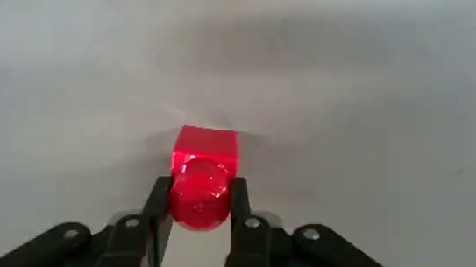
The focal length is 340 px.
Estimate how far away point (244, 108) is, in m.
0.189
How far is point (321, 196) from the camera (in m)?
0.200
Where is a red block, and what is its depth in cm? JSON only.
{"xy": [202, 179], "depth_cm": 14.0}
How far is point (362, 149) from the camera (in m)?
0.196
